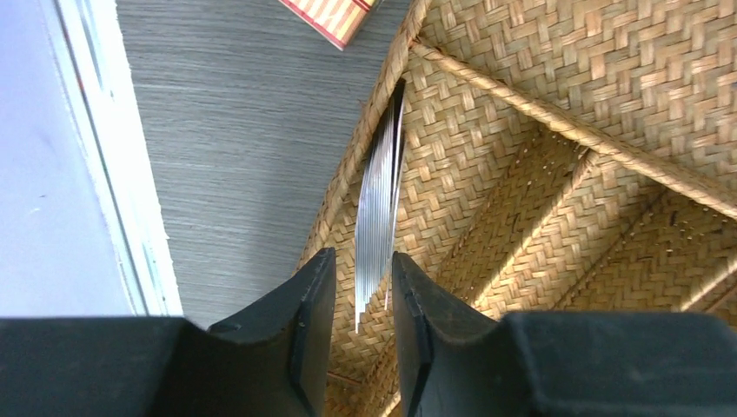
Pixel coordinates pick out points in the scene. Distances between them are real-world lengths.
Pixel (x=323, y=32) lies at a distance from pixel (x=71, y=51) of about 171 millimetres.
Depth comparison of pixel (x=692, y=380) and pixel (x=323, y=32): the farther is pixel (x=323, y=32).
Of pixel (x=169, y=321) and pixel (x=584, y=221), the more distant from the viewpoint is pixel (x=584, y=221).
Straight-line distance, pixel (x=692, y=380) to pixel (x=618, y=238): 230 millimetres.
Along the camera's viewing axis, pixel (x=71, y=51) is 226 millimetres out.
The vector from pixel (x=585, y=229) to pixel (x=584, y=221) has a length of 6 millimetres.
